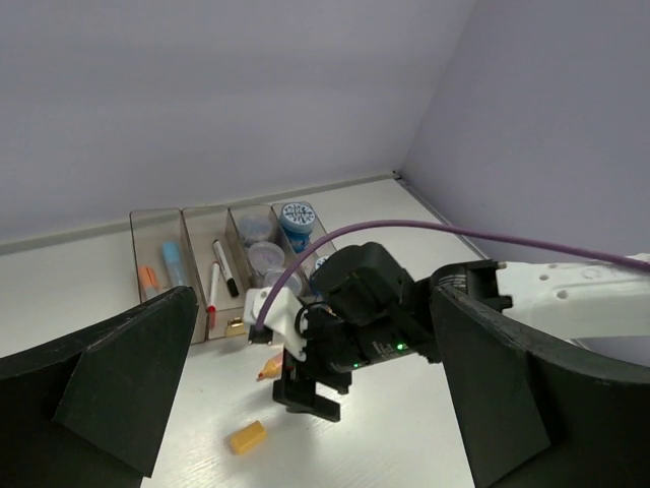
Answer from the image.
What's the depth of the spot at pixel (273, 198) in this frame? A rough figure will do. 855 mm
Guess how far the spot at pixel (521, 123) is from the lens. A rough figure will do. 799 mm
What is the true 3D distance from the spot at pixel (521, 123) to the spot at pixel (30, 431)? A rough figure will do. 902 mm
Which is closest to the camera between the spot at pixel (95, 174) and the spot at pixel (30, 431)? the spot at pixel (30, 431)
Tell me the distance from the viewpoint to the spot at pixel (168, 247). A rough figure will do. 642 mm
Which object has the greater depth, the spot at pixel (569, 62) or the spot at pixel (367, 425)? the spot at pixel (569, 62)
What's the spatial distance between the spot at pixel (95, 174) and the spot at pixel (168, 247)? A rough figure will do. 157 mm
